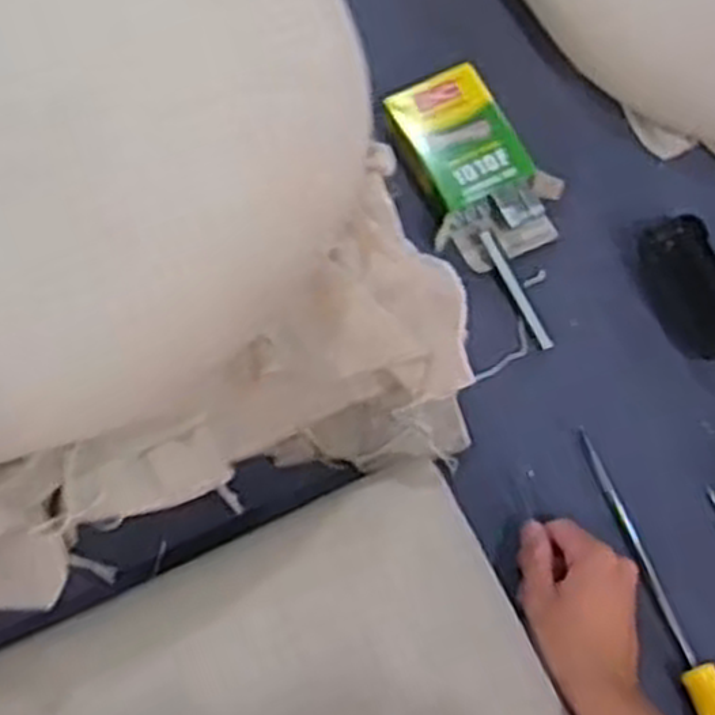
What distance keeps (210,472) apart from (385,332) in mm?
136

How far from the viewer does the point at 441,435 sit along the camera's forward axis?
0.773 metres

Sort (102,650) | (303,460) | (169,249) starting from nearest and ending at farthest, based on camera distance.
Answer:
(169,249)
(102,650)
(303,460)

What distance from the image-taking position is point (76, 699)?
0.661 meters

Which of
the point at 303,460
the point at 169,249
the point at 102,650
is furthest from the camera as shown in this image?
the point at 303,460

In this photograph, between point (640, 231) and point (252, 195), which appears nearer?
point (252, 195)

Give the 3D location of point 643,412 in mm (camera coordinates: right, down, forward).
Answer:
(205, 40, 775)

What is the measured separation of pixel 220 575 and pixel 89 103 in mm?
307

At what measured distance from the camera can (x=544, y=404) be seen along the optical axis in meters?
0.784

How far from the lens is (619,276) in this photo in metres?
0.814

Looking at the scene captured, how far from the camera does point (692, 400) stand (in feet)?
2.548

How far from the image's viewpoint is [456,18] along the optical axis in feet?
2.930

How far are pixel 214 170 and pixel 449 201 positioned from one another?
26.6 centimetres

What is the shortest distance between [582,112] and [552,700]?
1.506ft

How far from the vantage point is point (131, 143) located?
0.608 m

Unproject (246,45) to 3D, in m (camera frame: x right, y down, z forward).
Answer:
(-0.063, -0.178, 0.626)

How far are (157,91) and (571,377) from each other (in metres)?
0.361

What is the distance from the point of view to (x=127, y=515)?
630mm

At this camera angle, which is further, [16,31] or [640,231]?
[640,231]

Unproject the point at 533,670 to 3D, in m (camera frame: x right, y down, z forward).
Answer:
(0.110, 0.197, 0.672)

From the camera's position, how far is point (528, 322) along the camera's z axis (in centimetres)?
80.5

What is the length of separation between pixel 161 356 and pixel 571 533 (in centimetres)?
29.5
